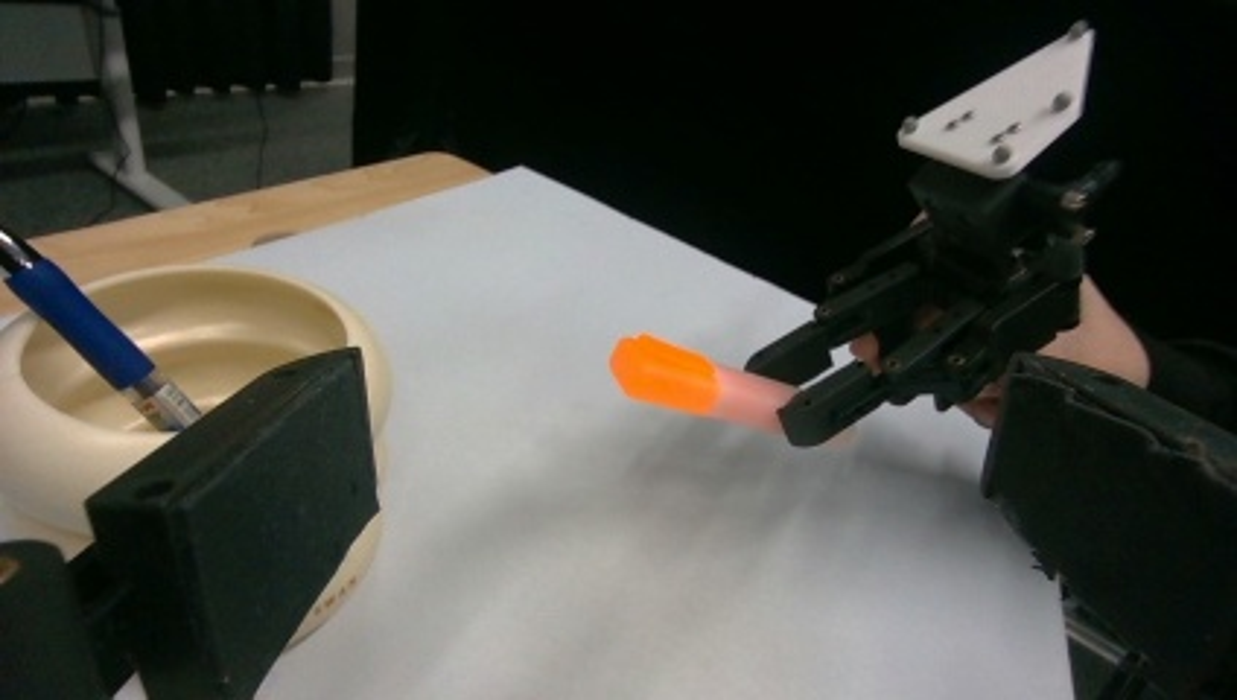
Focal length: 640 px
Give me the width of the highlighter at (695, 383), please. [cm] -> Probably around 2.2 centimetres.
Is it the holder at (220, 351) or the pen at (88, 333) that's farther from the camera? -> The holder lies farther out.
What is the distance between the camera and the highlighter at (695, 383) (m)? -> 0.233 metres.
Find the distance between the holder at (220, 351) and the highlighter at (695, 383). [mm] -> Somewhere around 173 millimetres.
